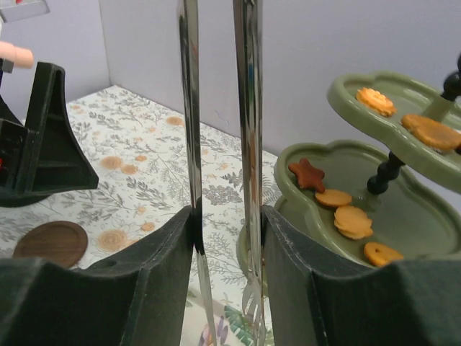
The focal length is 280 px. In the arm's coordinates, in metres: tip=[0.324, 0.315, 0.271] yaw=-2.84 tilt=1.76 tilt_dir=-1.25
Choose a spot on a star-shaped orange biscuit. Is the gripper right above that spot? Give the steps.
Star-shaped orange biscuit: at (310, 176)
Where the gripper would land: (228, 212)
Offset right in the picture ≈ 0.107 m
Offset up in the picture ≈ 0.160 m
Picture right, in the arm's axes = (cos(yaw), sin(yaw)) = (cos(-2.84), sin(-2.84)) = (-0.955, -0.297)
Picture up, in the arm's axes = (-sin(yaw), cos(yaw)) = (0.297, -0.955)
Move = offset right * picture right + offset up * picture up = 0.107 * (-0.955, -0.297) + 0.160 * (0.297, -0.955) = (-0.055, -0.185) m
New position = tip + move = (0.324, 0.315) + (-0.055, -0.185) = (0.269, 0.130) m
Length of the move = sqrt((-0.055)^2 + (-0.185)^2) = 0.193 m
Lined up (within 0.02 m)? 0.193 >= 0.02, so no
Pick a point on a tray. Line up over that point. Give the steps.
Tray: at (412, 96)
Where the gripper would land: (228, 212)
Offset right in the picture ≈ 0.220 m
Offset up in the picture ≈ 0.219 m
Picture right, in the arm's axes = (cos(yaw), sin(yaw)) = (cos(-2.84), sin(-2.84)) = (-0.955, -0.297)
Picture up, in the arm's axes = (-sin(yaw), cos(yaw)) = (0.297, -0.955)
Move = offset right * picture right + offset up * picture up = 0.220 * (-0.955, -0.297) + 0.219 * (0.297, -0.955) = (-0.145, -0.274) m
New position = tip + move = (0.324, 0.315) + (-0.145, -0.274) = (0.179, 0.041) m
Length of the move = sqrt((-0.145)^2 + (-0.274)^2) = 0.310 m
Lined up before the move (within 0.02 m)? 0.310 >= 0.02, so no
